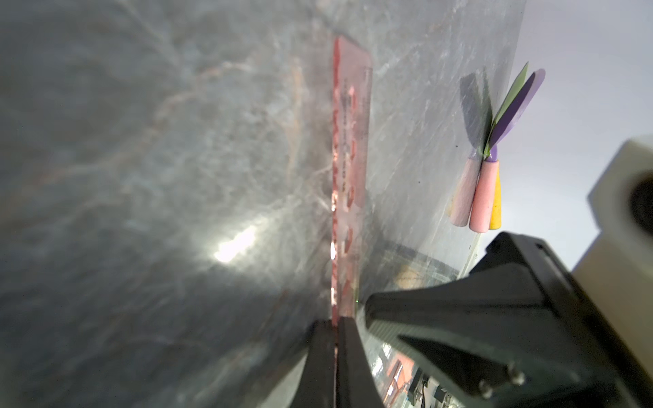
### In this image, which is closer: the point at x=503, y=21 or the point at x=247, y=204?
point at x=247, y=204

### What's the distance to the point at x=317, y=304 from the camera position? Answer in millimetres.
91

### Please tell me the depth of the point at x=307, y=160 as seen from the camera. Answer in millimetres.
68

